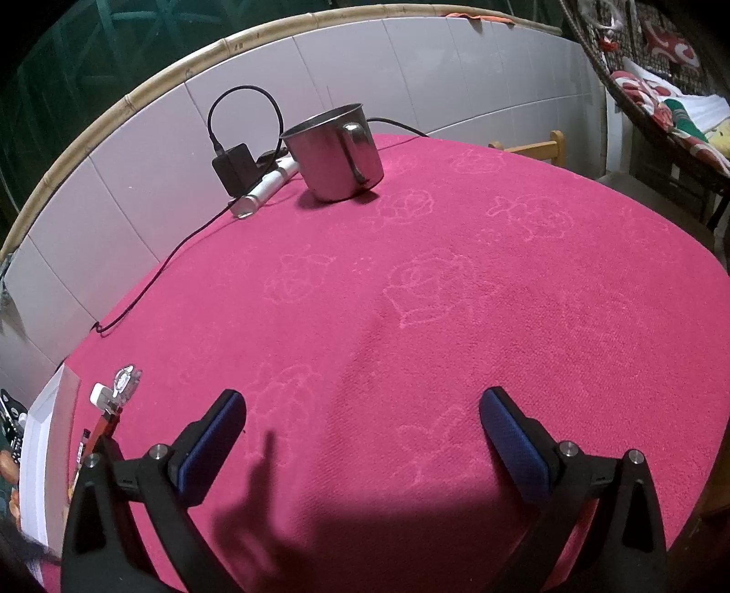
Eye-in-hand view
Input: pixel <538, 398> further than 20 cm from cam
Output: No.
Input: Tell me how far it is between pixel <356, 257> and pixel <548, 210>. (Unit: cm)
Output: Approx. 15.7 cm.
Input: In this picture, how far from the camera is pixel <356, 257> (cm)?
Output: Approx. 20.6 cm.
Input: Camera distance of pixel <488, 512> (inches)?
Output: Approx. 3.1 in.
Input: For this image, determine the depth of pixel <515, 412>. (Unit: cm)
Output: Approx. 7.8 cm.
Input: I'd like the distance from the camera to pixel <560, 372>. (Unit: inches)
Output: Approx. 4.1 in.
